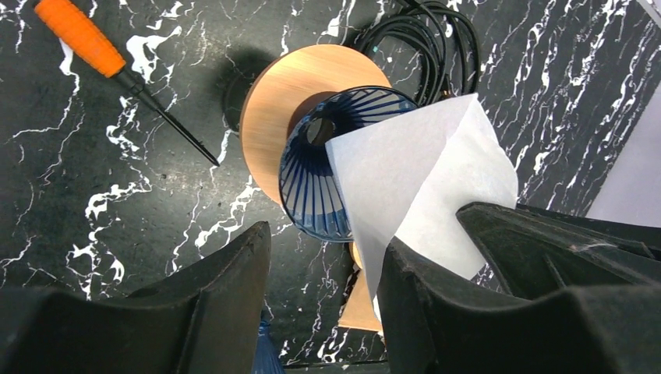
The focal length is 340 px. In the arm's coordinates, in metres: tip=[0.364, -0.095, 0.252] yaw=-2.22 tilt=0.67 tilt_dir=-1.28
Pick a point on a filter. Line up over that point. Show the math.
Filter: at (304, 194)
Going straight down, the gripper lands at: (285, 196)
Error right in the image ≈ 0.017 m
Error up in the image ≈ -0.008 m
Image right, in the arm's axes = (cos(yaw), sin(yaw)) = (cos(-2.22), sin(-2.22)) = (-0.605, -0.797)
Image up, in the arm's axes = (-sin(yaw), cos(yaw)) = (0.797, -0.605)
Move = error right * image right + error up * image up = 0.017 * (-0.605, -0.797) + (-0.008) * (0.797, -0.605) = (-0.017, -0.009) m
Target = tip + move = (0.364, -0.095) + (-0.017, -0.009) = (0.347, -0.104) m
Distance to move = sqrt((-0.017)^2 + (-0.009)^2) = 0.019 m
Lined up to begin with (within 0.02 m)? 0.019 < 0.02, so yes
